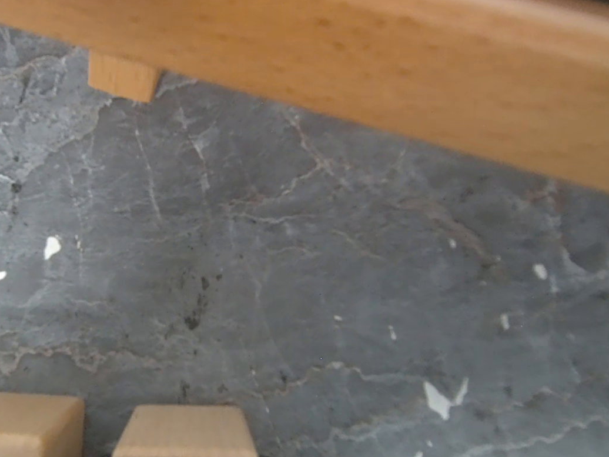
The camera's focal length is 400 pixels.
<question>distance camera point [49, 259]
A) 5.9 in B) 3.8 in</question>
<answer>B</answer>
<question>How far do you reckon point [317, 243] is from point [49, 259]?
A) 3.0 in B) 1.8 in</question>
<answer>A</answer>
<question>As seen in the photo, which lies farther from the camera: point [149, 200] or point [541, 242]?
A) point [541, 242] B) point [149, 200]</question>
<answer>A</answer>
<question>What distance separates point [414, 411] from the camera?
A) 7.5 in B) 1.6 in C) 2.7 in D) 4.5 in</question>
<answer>D</answer>
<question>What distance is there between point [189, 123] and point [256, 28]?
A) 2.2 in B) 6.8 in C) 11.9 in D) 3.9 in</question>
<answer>A</answer>
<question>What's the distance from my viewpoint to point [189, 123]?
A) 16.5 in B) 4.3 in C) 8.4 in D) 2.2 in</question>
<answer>B</answer>
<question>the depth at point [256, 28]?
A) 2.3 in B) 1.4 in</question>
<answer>A</answer>
